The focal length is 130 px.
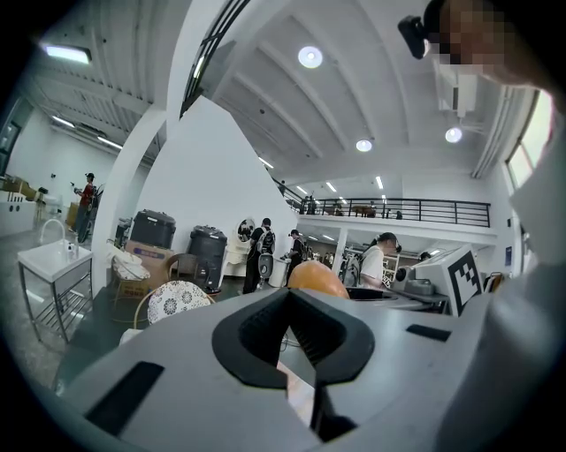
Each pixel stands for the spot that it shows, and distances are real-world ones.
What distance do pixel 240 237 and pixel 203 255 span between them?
1.15m

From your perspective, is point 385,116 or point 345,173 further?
point 345,173

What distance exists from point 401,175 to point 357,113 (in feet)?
9.74

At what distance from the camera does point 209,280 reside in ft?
5.95

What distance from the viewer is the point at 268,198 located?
11.258ft

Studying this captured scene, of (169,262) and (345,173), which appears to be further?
(345,173)

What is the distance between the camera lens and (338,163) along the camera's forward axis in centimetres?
559.0

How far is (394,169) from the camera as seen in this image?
417.5cm

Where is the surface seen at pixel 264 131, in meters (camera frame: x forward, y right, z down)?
(5.311, -0.912, -4.269)

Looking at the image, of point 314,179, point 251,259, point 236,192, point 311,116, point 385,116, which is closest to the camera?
point 251,259

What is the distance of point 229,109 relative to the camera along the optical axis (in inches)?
174.16

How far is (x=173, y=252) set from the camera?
141.0 centimetres

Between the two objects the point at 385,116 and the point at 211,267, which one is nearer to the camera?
the point at 211,267

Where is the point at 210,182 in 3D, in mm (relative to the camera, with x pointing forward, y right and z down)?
(2377, -1460, -840)

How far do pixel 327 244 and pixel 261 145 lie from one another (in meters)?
6.08

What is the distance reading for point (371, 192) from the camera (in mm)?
5976

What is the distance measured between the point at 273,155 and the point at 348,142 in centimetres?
378.3

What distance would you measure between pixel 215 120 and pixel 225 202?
6.150 ft

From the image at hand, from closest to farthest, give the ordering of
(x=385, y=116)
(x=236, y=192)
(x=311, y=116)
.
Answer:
(x=236, y=192)
(x=385, y=116)
(x=311, y=116)

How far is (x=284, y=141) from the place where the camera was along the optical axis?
5.71 meters

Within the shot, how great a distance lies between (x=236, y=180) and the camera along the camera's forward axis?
276.8cm

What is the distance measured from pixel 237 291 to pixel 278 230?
6.277 ft

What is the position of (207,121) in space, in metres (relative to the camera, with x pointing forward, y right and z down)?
(2.165, -1.636, -2.190)
